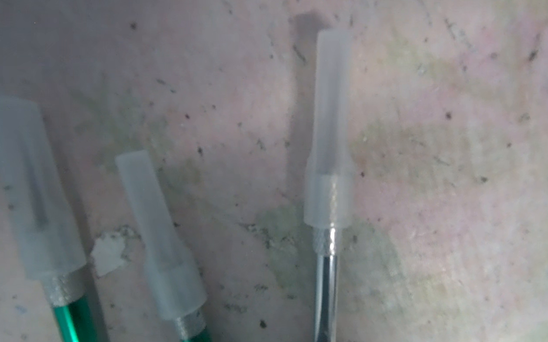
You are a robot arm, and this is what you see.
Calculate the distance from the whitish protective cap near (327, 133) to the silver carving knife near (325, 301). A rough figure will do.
Best guess: 4 centimeters.
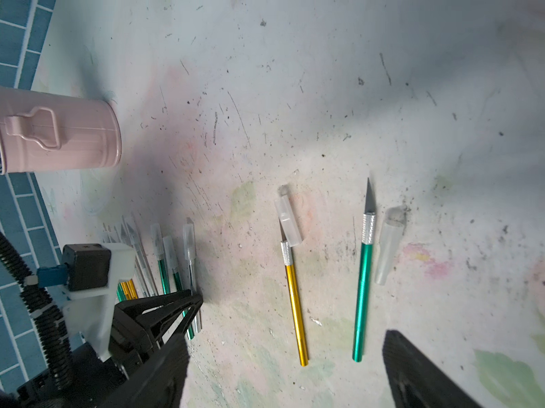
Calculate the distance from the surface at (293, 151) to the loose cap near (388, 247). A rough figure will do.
Best guess: 10 centimeters.
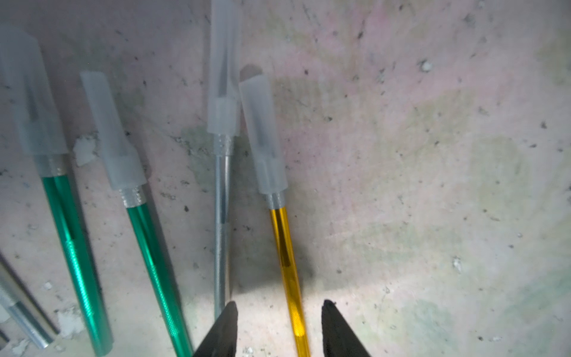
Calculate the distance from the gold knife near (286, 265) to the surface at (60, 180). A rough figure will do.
Best guess: 10 centimeters.
